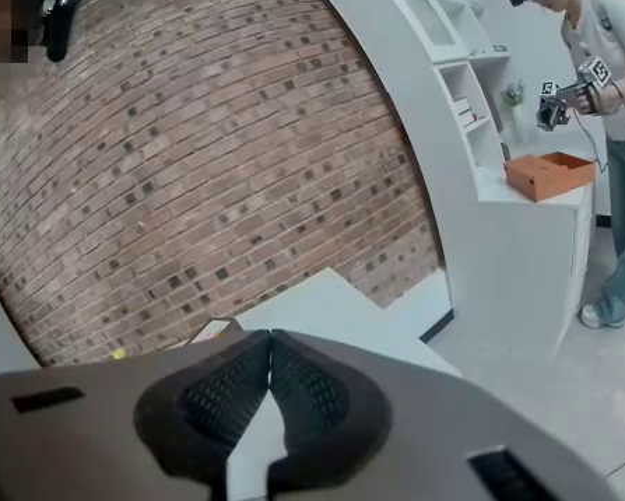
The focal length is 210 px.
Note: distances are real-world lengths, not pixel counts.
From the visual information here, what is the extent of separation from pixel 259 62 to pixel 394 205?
0.84 m

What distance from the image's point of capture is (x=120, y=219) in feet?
1.92

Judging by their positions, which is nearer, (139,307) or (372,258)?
(139,307)

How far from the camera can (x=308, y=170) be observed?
2.565ft

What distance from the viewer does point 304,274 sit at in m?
0.87

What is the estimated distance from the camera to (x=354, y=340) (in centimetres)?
46.8

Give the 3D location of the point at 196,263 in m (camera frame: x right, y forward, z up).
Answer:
(-0.432, 0.717, -0.057)

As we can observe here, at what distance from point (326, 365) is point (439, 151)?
36.90 inches

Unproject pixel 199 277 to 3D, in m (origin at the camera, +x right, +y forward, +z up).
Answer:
(-0.427, 0.731, -0.112)

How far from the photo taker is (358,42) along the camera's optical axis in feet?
2.40

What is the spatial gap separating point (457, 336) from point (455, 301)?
0.770 ft

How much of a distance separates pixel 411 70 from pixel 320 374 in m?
0.95

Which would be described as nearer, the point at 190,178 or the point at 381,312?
the point at 381,312

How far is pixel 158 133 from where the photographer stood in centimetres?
56.5

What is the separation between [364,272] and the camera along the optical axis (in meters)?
0.97

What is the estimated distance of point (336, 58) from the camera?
2.350ft

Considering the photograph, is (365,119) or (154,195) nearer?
(154,195)
